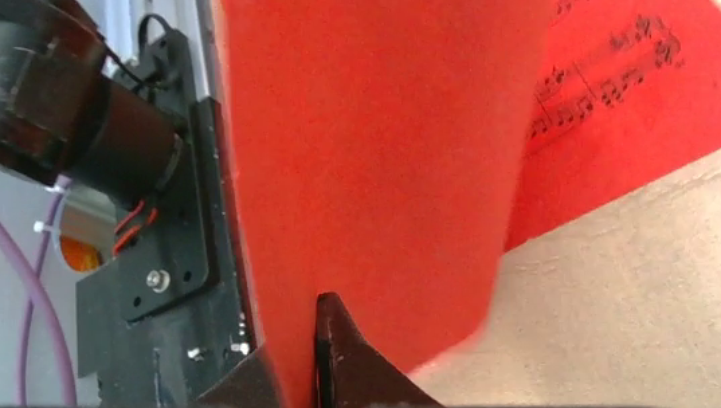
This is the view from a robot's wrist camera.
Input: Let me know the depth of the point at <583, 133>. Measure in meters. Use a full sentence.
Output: The distance from the camera to the point at <583, 133> comes out to 0.247 metres.
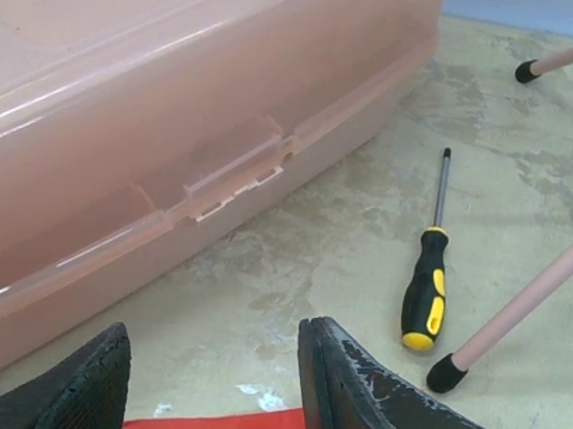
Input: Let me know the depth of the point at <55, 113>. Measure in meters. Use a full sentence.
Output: The distance from the camera to the point at <55, 113> comes out to 0.266 metres.
